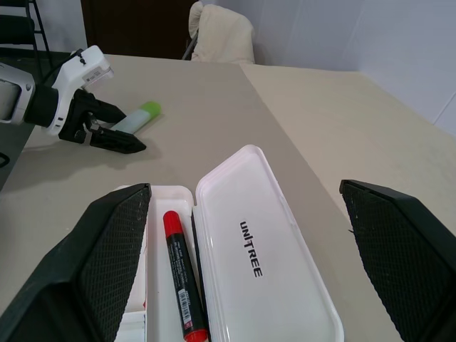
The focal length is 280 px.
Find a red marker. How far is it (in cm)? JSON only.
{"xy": [190, 310], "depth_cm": 22.3}
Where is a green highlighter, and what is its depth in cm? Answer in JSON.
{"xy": [149, 110], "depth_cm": 46.3}
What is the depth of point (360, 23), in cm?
76.1
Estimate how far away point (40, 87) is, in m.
0.312
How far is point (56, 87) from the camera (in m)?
0.328
